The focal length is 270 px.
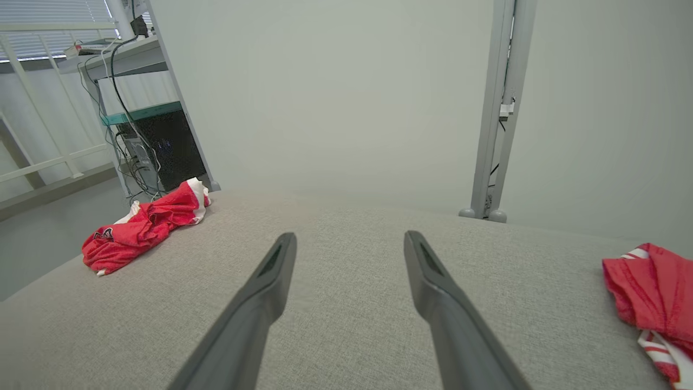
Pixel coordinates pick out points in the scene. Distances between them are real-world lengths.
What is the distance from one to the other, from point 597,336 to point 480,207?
494mm

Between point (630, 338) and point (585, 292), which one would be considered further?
point (585, 292)

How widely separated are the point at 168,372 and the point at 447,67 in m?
0.67

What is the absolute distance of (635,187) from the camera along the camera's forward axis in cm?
50.3

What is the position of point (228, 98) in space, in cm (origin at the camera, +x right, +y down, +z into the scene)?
(-37.7, -37.9, 85.4)

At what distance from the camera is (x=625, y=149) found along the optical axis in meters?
0.48

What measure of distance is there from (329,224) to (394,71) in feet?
1.35

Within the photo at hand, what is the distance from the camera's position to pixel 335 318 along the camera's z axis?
0.26 m

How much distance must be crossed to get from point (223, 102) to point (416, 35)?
24.98 inches

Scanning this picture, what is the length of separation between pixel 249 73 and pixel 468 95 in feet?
1.98

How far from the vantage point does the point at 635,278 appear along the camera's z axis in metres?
0.23

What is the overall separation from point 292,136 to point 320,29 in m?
0.29

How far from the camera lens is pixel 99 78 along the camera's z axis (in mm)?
1311

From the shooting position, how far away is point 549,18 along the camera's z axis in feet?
1.48

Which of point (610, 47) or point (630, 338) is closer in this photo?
point (630, 338)

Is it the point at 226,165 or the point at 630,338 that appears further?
the point at 226,165

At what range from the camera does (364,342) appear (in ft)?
0.76

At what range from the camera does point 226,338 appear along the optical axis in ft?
0.20

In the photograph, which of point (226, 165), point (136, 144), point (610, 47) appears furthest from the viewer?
point (136, 144)

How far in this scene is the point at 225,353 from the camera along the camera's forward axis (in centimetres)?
5.8

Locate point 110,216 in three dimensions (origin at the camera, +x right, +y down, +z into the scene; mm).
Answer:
(-1713, -2, 1905)

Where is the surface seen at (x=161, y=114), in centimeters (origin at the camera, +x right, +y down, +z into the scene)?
(-118.1, -65.2, 168.1)

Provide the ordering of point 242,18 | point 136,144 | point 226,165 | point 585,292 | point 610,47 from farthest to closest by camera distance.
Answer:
point 136,144
point 226,165
point 242,18
point 610,47
point 585,292
